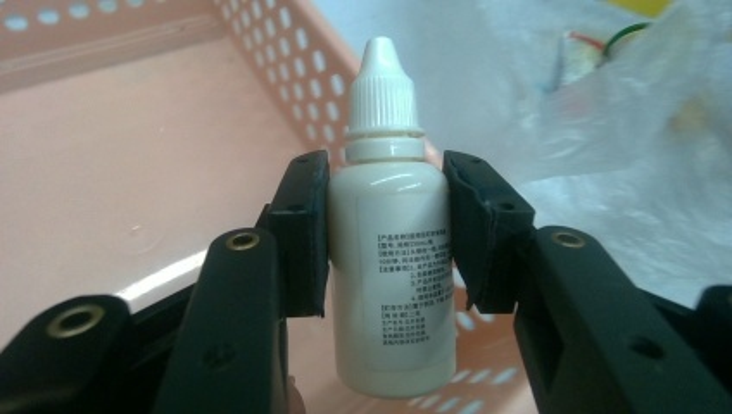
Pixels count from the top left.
[request] What's the camera depth reading for the surface at x=606, y=21?
[A] 7.1 cm
[B] 32.5 cm
[C] 69.3 cm
[D] 15.2 cm
[reply] B
[request] Is the surface at x=78, y=199 at a shallower depth than the surface at x=187, y=26?
[A] No
[B] Yes
[reply] B
[request] So how far is the surface at x=187, y=26 from the surface at x=448, y=307?
[A] 86.4 cm
[B] 46.3 cm
[C] 13.3 cm
[D] 24.8 cm
[reply] D
[request] Estimate depth: the surface at x=197, y=163.
[A] 4.3 cm
[B] 20.5 cm
[C] 9.4 cm
[D] 2.0 cm
[reply] B
[request] Estimate the distance from the camera to the surface at x=330, y=366.
[A] 17.0 cm
[B] 61.6 cm
[C] 32.4 cm
[D] 9.0 cm
[reply] A
[request] Tell me the distance between the camera and the surface at x=448, y=307.
[A] 9.6 cm
[B] 13.5 cm
[C] 6.8 cm
[reply] A
[request] Give me the depth of the surface at x=682, y=19.
[A] 53.4 cm
[B] 128.9 cm
[C] 83.0 cm
[D] 34.4 cm
[reply] D
